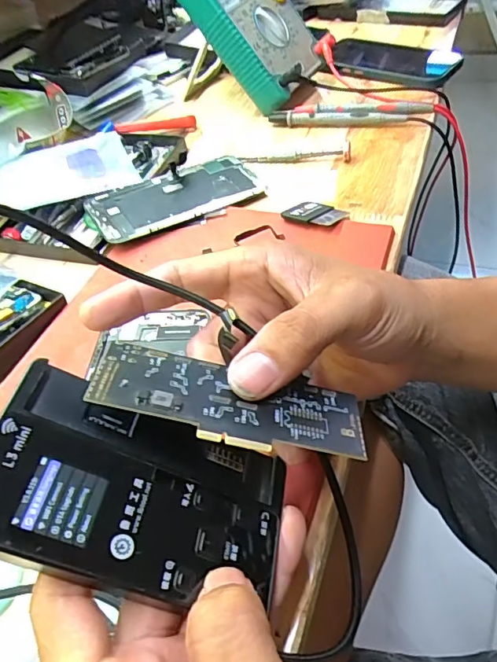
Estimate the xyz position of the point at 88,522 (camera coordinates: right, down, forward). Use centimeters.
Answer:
(-5.1, 6.1, 15.9)

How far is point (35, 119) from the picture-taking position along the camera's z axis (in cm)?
51.1

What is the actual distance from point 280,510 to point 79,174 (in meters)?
0.34

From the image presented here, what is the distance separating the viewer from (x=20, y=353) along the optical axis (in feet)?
1.01

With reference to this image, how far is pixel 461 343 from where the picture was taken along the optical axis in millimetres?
247

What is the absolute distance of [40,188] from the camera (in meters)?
0.43

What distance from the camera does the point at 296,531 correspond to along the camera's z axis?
0.19 metres

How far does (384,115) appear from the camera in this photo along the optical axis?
1.543ft

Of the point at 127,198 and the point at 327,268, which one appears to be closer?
the point at 327,268

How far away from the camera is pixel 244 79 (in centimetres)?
49.3

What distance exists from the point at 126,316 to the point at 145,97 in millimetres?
409

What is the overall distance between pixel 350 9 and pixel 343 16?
0.01 meters

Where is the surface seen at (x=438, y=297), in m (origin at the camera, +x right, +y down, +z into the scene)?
(0.091, -0.016, 0.240)

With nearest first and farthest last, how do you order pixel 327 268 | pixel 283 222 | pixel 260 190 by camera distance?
1. pixel 327 268
2. pixel 283 222
3. pixel 260 190

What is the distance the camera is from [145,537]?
163 millimetres

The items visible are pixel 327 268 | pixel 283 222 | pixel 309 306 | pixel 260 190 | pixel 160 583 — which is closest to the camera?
pixel 160 583

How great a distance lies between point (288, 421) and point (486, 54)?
7.679 ft

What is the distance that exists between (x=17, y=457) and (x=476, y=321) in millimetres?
213

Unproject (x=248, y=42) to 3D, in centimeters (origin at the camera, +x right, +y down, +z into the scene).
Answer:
(0.0, -27.1, 47.1)

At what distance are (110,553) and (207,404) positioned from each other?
0.06 meters

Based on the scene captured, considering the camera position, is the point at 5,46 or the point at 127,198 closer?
the point at 127,198

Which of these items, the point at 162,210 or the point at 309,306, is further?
the point at 162,210

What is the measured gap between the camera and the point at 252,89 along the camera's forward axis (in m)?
0.50
